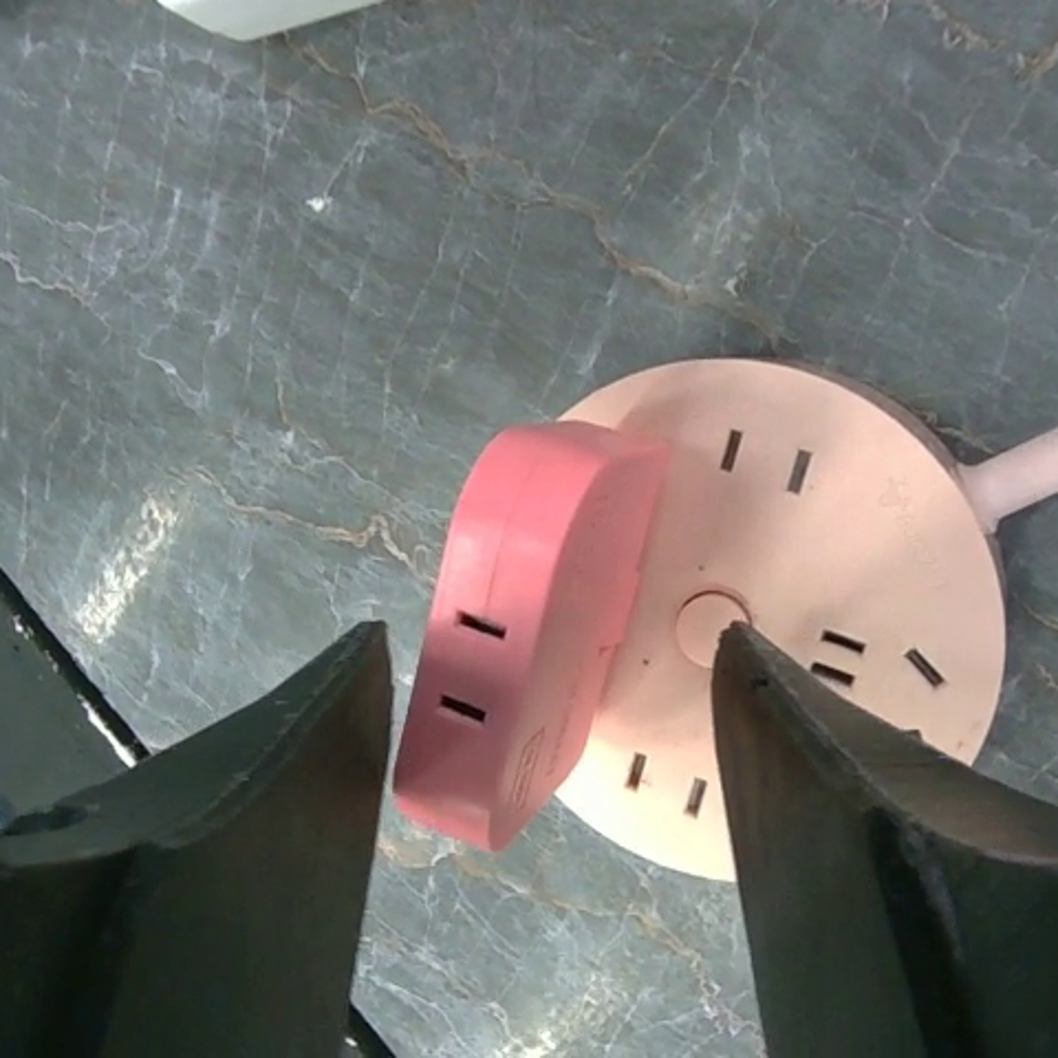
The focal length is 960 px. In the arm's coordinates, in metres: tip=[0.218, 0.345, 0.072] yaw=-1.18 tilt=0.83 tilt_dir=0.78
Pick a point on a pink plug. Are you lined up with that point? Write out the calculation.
Pink plug: pixel (549, 527)
Where the gripper would land if lowered straight down: (551, 639)
Error right in the picture: about 0.007 m
Error up in the picture: about 0.020 m
Picture right, in the arm's axes = (cos(yaw), sin(yaw)) = (cos(-1.18), sin(-1.18)) = (0.381, -0.925)
Picture up, in the arm's axes = (-sin(yaw), cos(yaw)) = (0.925, 0.381)
Move = error right * picture right + error up * picture up = 0.007 * (0.381, -0.925) + 0.020 * (0.925, 0.381) = (0.021, 0.001) m
New position = tip + move = (0.218, 0.345) + (0.021, 0.001) = (0.239, 0.346) m
Distance to move = sqrt(0.021^2 + 0.001^2) = 0.021 m
Lined up (within 0.02 m)? 0.021 >= 0.02, so no
